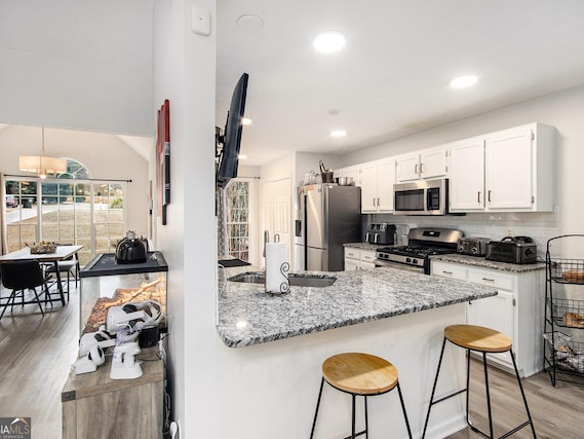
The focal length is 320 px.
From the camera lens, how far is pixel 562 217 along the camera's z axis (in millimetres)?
2735

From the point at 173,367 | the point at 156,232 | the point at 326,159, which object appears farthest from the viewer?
the point at 326,159

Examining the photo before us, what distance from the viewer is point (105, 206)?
22.3ft

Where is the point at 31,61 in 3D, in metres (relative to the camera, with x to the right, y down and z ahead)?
(-2.19, -1.33, 2.70)

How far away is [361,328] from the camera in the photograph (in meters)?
1.58

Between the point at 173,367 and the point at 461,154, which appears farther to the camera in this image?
the point at 461,154

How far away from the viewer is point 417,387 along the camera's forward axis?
5.71 feet

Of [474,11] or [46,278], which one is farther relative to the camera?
[46,278]

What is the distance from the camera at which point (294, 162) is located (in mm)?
5281

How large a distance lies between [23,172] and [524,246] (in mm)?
8046

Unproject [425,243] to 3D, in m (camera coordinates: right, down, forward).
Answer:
(1.64, 0.29, 3.90)

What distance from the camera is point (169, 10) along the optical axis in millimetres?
1497

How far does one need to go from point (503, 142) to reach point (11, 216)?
26.5 feet

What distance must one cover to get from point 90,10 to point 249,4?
118cm

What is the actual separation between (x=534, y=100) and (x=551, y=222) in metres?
1.13

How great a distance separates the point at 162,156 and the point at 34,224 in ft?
21.3

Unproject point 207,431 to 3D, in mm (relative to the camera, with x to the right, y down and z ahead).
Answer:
(-327, 823, 1241)

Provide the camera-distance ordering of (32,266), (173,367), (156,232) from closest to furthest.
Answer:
(173,367)
(156,232)
(32,266)

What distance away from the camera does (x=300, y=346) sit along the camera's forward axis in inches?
56.3

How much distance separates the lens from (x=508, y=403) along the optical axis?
7.21 ft

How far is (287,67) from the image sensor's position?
232cm

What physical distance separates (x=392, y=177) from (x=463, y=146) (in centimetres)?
100

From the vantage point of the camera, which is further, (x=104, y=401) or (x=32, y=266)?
(x=32, y=266)
